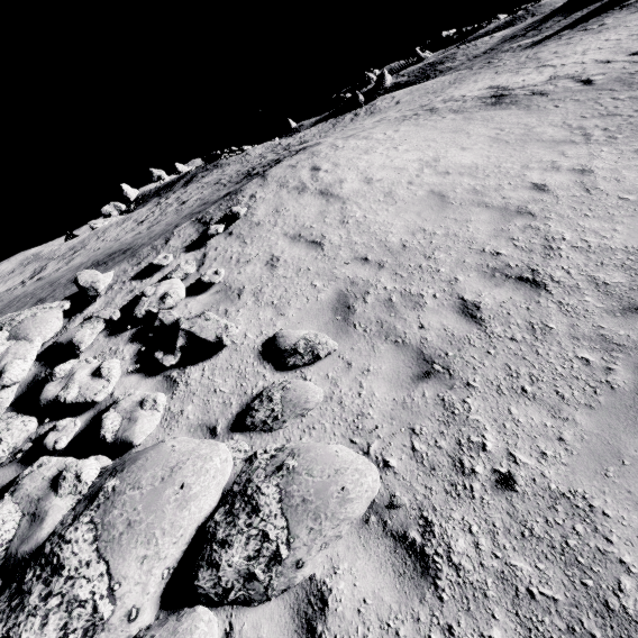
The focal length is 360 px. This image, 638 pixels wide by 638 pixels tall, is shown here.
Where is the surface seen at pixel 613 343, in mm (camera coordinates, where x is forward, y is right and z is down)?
(4372, 3587, 283)

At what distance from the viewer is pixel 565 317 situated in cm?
484

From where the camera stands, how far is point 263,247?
8.45 m

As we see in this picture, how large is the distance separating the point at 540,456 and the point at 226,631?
135 inches

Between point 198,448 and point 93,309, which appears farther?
point 93,309

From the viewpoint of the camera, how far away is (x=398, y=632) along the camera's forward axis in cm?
310

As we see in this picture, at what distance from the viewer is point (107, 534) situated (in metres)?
3.96

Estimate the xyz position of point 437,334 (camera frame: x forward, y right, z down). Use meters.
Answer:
(5.23, 1.72, 0.21)

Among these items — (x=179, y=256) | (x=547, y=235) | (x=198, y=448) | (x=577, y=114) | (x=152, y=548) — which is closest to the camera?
(x=152, y=548)

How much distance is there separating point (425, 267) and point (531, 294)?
1.75 m

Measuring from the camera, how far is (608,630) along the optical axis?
2.76 meters

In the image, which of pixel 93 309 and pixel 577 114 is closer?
pixel 93 309

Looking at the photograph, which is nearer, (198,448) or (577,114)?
(198,448)

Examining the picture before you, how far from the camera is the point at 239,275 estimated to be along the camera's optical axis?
7.79 meters

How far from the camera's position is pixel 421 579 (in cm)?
332

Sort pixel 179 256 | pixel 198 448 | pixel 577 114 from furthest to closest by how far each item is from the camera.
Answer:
pixel 577 114
pixel 179 256
pixel 198 448

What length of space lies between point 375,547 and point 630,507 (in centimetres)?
228

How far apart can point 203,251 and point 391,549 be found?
7769 millimetres

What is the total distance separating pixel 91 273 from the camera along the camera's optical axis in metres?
8.54

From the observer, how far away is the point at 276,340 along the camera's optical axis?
19.0 feet

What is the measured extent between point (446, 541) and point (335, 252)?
213 inches

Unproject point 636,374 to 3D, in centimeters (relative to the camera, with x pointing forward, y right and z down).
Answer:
(401, 353, 61)

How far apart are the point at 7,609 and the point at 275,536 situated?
275 centimetres
